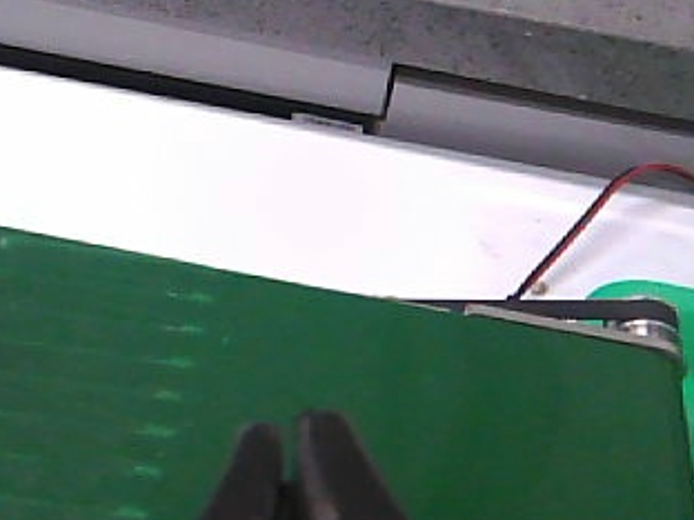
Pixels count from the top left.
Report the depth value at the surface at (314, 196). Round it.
Roughly 54 cm

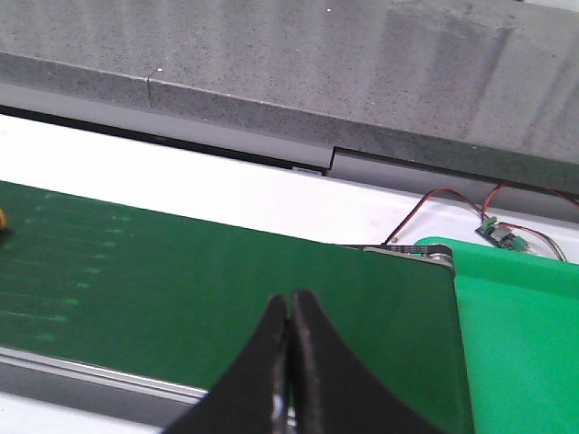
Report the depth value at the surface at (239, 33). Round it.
Roughly 65 cm

